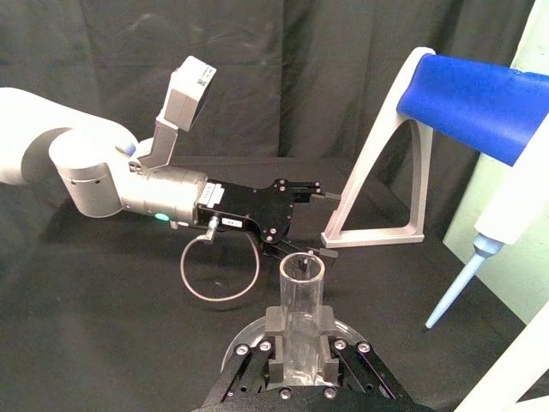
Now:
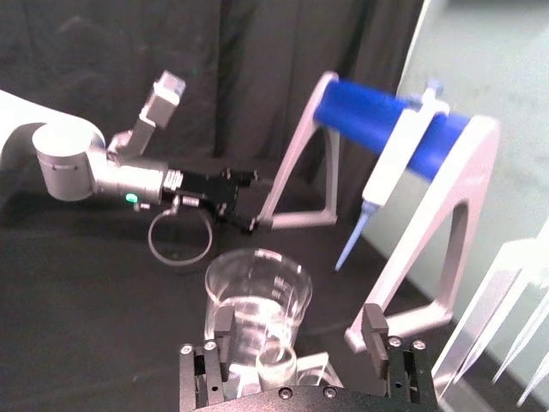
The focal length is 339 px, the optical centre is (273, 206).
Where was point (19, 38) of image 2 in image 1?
[78, 37]
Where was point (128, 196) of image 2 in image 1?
[158, 215]
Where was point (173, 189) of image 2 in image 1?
[211, 207]
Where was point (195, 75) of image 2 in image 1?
[257, 63]
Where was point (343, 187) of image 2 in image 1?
[432, 190]
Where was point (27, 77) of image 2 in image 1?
[87, 78]
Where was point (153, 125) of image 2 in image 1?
[175, 128]
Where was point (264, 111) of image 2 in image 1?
[336, 101]
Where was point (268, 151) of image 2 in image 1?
[340, 148]
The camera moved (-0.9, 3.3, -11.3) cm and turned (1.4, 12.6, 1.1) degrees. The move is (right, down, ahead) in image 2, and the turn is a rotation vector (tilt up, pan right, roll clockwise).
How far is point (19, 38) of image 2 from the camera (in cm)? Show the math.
Match in image 1: (78, 37)
Lens distortion: small
Without the rotation = (78, 37) rotated by (-1.4, -12.6, -1.1) degrees = (-38, 24)
Disparity in x = -38 - 19 = -57 px
Pixels from centre = -38 - 273 = -311 px
Depth = (focal length * move right - pixels from centre * move ahead) / disparity = (339 * (-0.9) - (-311) * (-11.3)) / (-57) = (-305.1 - 3514.3) / (-57) = -3819.4 / (-57) = 67.0 cm
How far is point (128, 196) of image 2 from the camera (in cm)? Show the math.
Match in image 1: (158, 215)
Lens distortion: small
Without the rotation = (158, 215) rotated by (-1.4, -12.6, -1.1) degrees = (67, 228)
Disparity in x = 67 - 128 = -61 px
Pixels from centre = 67 - 273 = -206 px
Depth = (focal length * move right - pixels from centre * move ahead) / disparity = (339 * (-0.9) - (-206) * (-11.3)) / (-61) = (-305.1 - 2327.8) / (-61) = -2632.9 / (-61) = 43.2 cm
